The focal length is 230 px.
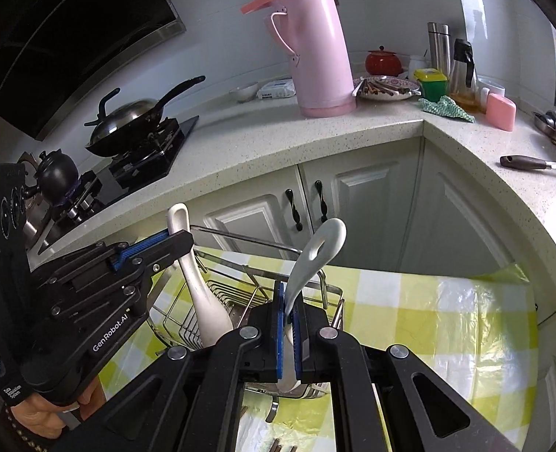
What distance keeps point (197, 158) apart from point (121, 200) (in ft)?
0.744

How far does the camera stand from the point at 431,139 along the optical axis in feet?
1.158

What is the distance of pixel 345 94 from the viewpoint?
40.2 centimetres

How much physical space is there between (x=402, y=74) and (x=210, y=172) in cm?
70.2

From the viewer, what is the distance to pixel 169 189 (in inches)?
15.81

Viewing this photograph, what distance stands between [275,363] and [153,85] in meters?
1.037

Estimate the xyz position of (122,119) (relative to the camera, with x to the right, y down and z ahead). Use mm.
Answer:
(-444, -306, 482)

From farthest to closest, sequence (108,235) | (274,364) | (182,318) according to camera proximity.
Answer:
(108,235)
(182,318)
(274,364)

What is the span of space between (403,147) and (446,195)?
0.471 ft

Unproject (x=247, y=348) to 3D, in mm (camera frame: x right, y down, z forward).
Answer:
(-11, 44, 73)

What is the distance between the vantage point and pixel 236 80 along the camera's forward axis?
0.765 m

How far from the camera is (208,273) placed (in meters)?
0.359

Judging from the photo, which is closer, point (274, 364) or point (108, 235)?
point (274, 364)

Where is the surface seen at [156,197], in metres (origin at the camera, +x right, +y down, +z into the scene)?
(-0.242, -0.059, 0.404)

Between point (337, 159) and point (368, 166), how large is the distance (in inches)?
3.24

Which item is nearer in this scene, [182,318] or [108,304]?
[108,304]

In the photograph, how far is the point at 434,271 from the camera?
0.515 metres

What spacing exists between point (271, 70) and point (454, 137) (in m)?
0.740

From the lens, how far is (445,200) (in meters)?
0.400

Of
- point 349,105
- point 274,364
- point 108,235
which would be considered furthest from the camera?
point 108,235

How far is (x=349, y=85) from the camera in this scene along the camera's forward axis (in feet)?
1.296

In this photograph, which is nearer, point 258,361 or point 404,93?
point 258,361

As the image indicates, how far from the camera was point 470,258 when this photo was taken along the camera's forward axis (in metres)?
0.345
